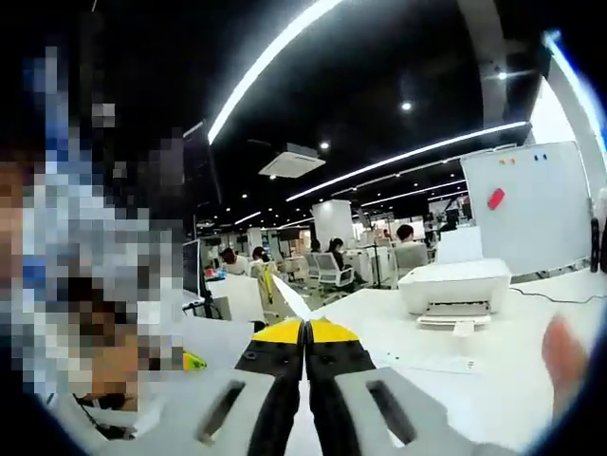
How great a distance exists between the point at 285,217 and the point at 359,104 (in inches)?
133.91

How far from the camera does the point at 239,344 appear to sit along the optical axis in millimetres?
247

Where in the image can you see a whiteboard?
(525, 204)

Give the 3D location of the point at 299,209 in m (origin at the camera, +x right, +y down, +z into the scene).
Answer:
(-0.116, -0.559, 5.141)

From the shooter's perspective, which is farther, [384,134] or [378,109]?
[384,134]

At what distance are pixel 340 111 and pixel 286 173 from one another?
1652 millimetres

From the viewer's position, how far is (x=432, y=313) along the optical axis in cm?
55.4

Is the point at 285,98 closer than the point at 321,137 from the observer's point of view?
Yes

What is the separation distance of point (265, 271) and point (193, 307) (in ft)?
6.009

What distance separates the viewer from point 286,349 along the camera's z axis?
80 millimetres

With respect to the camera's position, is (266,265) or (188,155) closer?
(188,155)

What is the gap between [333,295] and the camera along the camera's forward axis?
11.151 ft

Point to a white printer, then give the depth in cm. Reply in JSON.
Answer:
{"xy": [453, 289], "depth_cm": 50.5}

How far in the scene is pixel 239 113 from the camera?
2282 millimetres

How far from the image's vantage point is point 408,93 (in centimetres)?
201.6

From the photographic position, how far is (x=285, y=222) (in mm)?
5178

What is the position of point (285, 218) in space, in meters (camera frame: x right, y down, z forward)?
(-0.485, -0.339, 5.152)

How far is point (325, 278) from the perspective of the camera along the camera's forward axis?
3.250 m

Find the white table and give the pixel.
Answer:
[531,327]

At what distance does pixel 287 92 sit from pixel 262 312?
2656 mm
